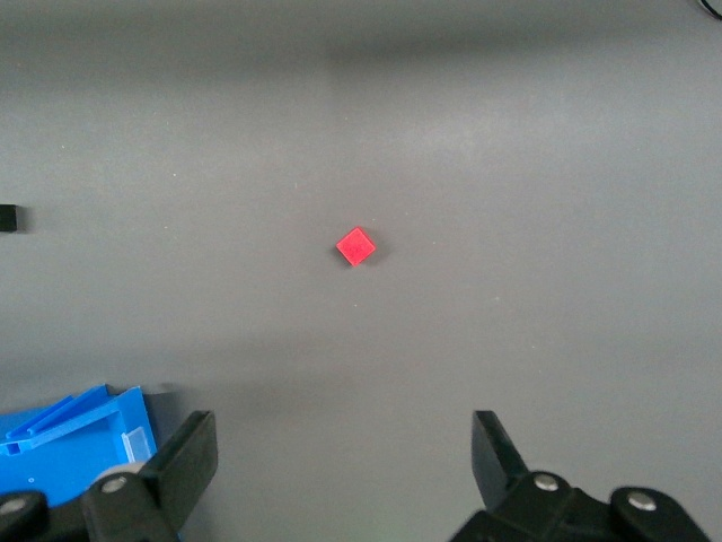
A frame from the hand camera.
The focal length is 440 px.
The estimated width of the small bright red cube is 1.6 in.
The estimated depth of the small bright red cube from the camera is 22.4 in.
